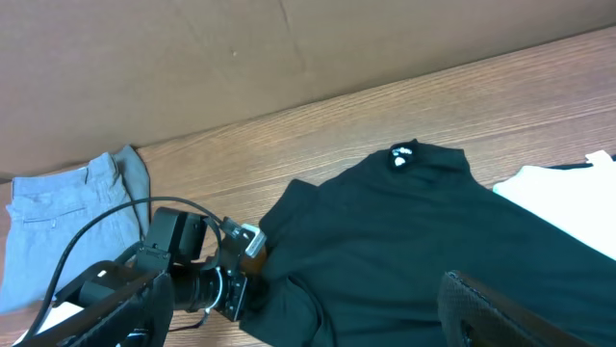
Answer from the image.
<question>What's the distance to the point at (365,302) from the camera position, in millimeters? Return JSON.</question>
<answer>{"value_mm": 489}</answer>
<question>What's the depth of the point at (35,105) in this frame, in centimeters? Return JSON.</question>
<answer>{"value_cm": 56.7}</answer>
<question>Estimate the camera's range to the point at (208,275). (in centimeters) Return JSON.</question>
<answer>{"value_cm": 41.5}</answer>
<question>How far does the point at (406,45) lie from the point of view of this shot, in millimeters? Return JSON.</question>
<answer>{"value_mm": 563}</answer>
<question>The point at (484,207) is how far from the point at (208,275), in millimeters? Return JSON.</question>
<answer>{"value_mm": 432}</answer>
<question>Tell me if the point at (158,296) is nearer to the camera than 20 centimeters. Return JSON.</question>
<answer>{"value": true}</answer>
